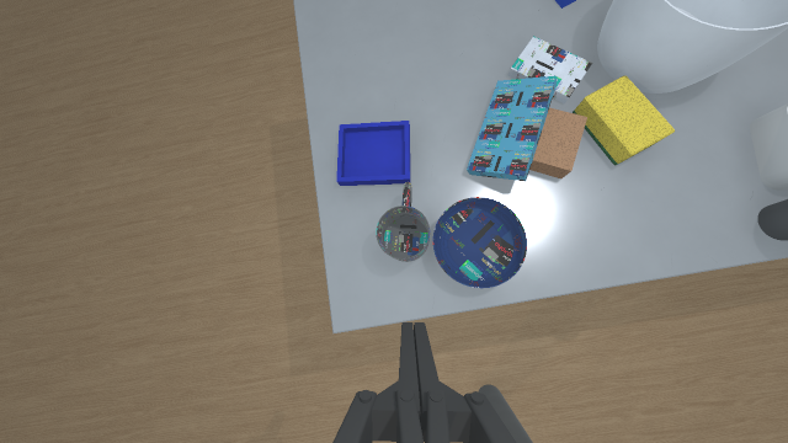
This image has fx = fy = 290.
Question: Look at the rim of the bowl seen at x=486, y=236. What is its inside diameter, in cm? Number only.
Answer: 12

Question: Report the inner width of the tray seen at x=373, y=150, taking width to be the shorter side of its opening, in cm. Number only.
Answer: 8

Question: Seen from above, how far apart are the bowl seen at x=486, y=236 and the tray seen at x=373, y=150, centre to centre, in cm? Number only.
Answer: 21

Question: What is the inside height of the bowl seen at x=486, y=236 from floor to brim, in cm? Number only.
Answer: 4

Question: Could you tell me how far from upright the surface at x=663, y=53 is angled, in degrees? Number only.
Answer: 3

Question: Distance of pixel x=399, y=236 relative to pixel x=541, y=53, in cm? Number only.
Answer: 37

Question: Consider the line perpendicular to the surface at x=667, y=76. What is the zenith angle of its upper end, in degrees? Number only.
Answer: 81

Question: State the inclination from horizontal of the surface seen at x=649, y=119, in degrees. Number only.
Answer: 0

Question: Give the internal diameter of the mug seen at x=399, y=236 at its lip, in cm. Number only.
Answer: 7

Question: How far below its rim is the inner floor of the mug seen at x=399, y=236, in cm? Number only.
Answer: 6

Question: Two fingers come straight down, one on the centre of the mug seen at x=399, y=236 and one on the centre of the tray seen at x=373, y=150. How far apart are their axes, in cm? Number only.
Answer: 15

